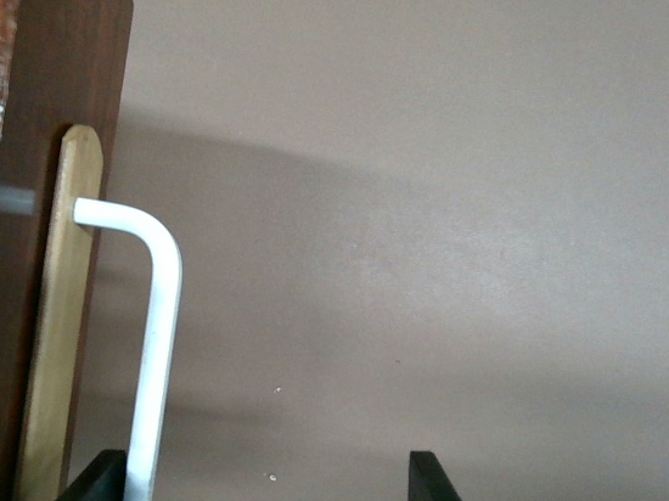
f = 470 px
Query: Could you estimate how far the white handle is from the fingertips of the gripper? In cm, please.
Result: 10.3
